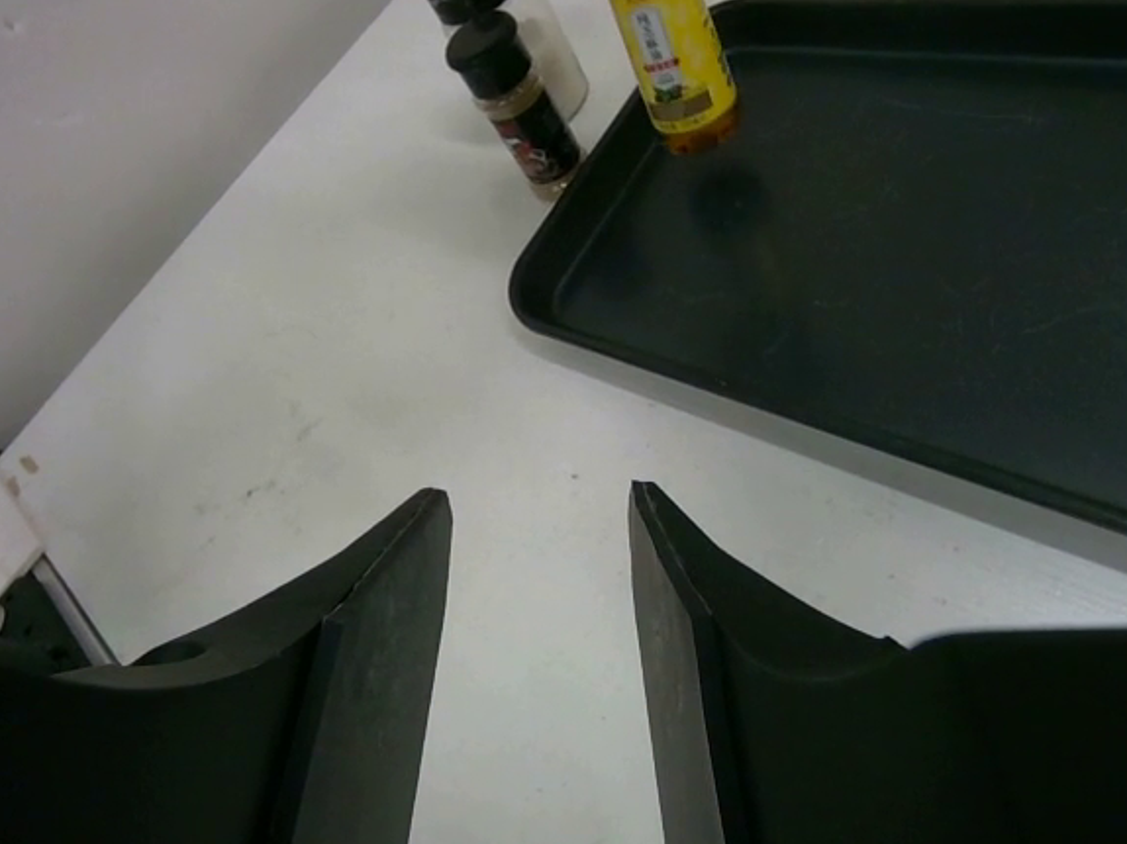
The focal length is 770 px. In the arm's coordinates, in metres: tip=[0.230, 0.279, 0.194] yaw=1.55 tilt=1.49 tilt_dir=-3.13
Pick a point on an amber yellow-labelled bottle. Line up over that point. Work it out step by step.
Amber yellow-labelled bottle: pixel (667, 28)
Spot straight below the gripper: (754, 705)
Offset right in the picture: about 0.028 m (measured in the arm's xy plane; from this camera angle, the point appears left of the landing spot)
Offset up in the picture: about 0.259 m
Picture right, in the arm's axes = (cos(yaw), sin(yaw)) = (cos(1.55), sin(1.55)) = (0.021, 1.000)
Picture up, in the arm's axes = (-sin(yaw), cos(yaw)) = (-1.000, 0.021)
Move = offset right * picture right + offset up * picture up = 0.028 * (0.021, 1.000) + 0.259 * (-1.000, 0.021) = (-0.258, 0.033) m
Goal = tip + move = (0.230, 0.279) + (-0.258, 0.033) = (-0.028, 0.312) m
Distance to move = sqrt((-0.258)^2 + 0.033^2) = 0.260 m
Already lined up (within 0.02 m)? 0.260 >= 0.02, so no
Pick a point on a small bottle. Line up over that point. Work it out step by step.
Small bottle: pixel (489, 53)
Spot straight below the gripper: (754, 705)
Offset right in the picture: about -0.060 m
Offset up in the picture: about 0.292 m
Picture right, in the arm's axes = (cos(yaw), sin(yaw)) = (cos(1.55), sin(1.55)) = (0.021, 1.000)
Picture up, in the arm's axes = (-sin(yaw), cos(yaw)) = (-1.000, 0.021)
Move = offset right * picture right + offset up * picture up = -0.060 * (0.021, 1.000) + 0.292 * (-1.000, 0.021) = (-0.293, -0.054) m
Goal = tip + move = (0.230, 0.279) + (-0.293, -0.054) = (-0.063, 0.225) m
Distance to move = sqrt((-0.293)^2 + (-0.054)^2) = 0.298 m
Already lined up (within 0.02 m)? 0.298 >= 0.02, so no
